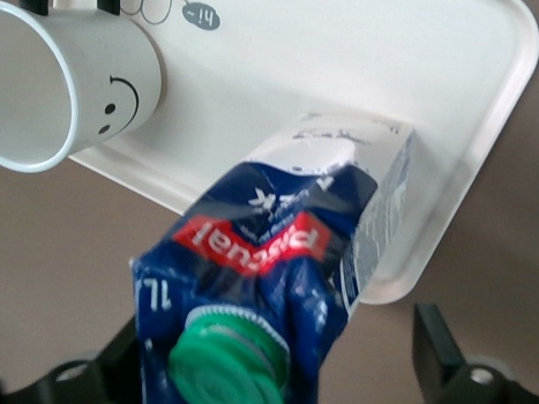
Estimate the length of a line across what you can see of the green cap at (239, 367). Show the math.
Real size ≈ 3.2 cm
Endpoints: (169, 367), (287, 367)
Size in the image = 287 - 169 = 118 px
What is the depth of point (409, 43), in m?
0.266
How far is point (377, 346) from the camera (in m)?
0.338
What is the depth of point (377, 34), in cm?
26.9
